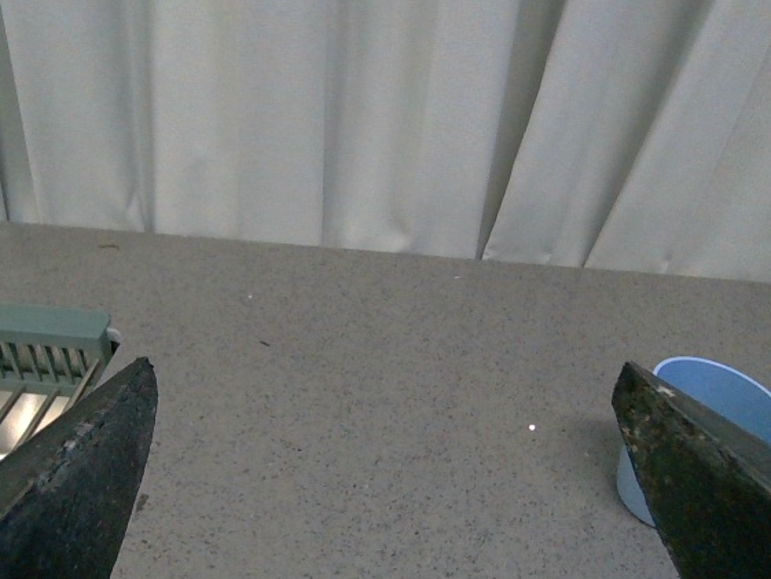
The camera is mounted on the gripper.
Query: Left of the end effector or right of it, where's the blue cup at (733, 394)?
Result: Right
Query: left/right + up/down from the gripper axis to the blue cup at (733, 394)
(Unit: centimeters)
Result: Right: 26.0 cm; down: 17.8 cm
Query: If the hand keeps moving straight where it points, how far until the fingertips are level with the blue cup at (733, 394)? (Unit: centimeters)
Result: 19.7 cm
